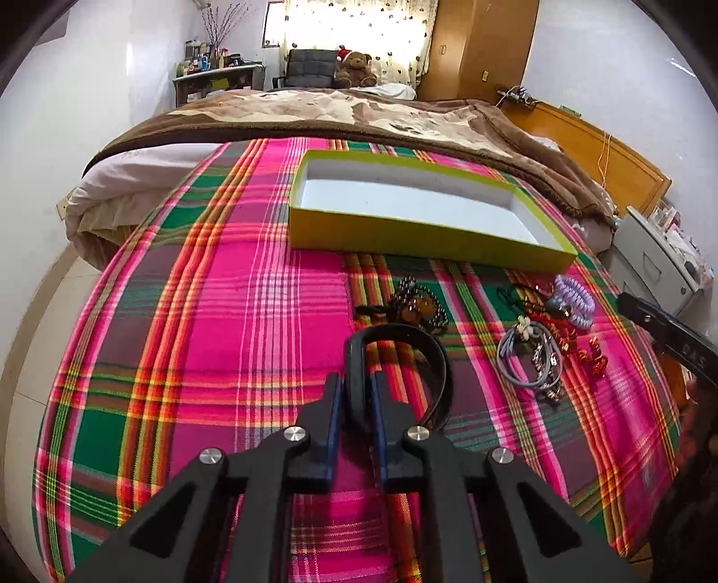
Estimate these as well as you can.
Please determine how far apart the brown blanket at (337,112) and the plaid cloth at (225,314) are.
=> 103.9 centimeters
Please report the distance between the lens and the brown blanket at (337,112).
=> 86.3 centimeters
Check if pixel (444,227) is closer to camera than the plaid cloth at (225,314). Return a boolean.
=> false
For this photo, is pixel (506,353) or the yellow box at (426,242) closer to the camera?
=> pixel (506,353)
